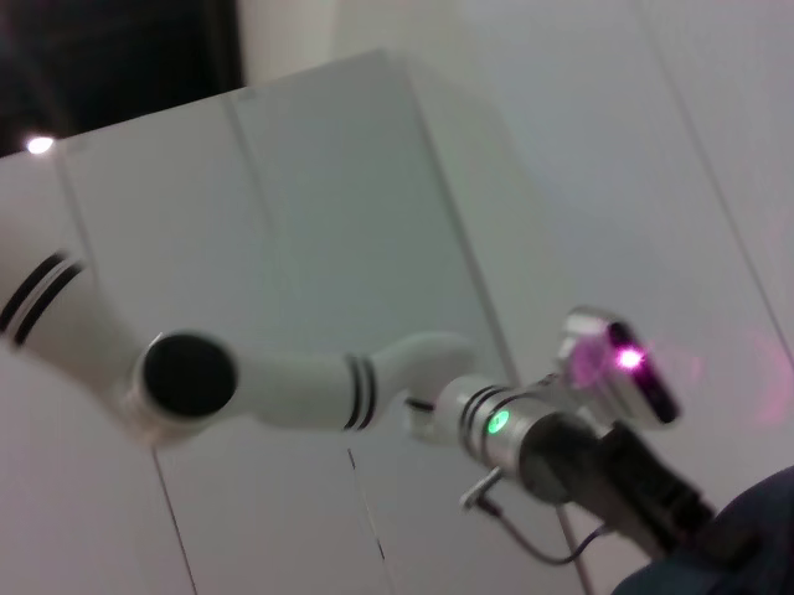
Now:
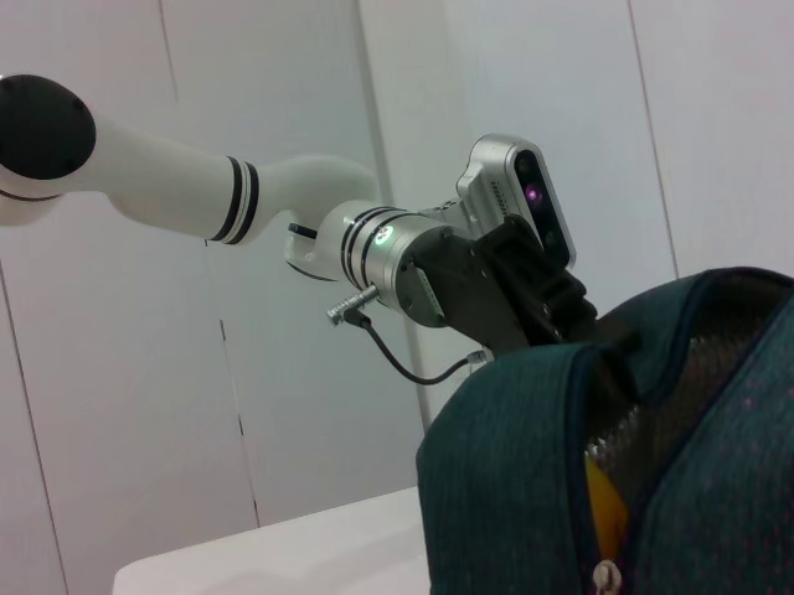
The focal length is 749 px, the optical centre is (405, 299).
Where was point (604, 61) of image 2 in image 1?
[680, 177]
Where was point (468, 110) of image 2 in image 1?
[555, 227]
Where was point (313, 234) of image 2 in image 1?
[430, 407]
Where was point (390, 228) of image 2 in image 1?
[506, 413]
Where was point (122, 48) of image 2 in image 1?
[232, 215]
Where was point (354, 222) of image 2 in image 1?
[469, 402]
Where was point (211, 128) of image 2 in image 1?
[318, 271]
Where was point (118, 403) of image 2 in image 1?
[267, 544]
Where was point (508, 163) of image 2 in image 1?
[602, 336]
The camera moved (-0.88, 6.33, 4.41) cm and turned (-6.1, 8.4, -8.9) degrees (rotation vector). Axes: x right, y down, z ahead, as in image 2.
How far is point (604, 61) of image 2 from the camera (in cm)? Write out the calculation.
Match in image 1: (680, 177)
Lens distortion: small
With the camera's turn undone = (680, 177) rotated by (6.1, -8.4, 8.9) degrees = (586, 136)
Parallax in y = 136 − 61 = 75 px
Pixels from centre = 136 − 299 = -163 px
Depth = (focal length × move down − pixels from centre × move ahead) / parallax = (749 × 6.33 − (-163) × 4.41) / 75 = (4741.17 − (-718.83)) / 75 = 5460 / 75 = 72.8 cm
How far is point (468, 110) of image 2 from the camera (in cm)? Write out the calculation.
Match in image 1: (555, 227)
Lens distortion: small
With the camera's turn undone = (555, 227) rotated by (6.1, -8.4, 8.9) degrees = (460, 163)
Parallax in y = 163 − 110 = 53 px
Pixels from centre = 163 − 299 = -136 px
Depth = (focal length × move down − pixels from centre × move ahead) / parallax = (749 × 6.33 − (-136) × 4.41) / 53 = (4741.17 − (-599.76)) / 53 = 5340.93 / 53 = 100.8 cm
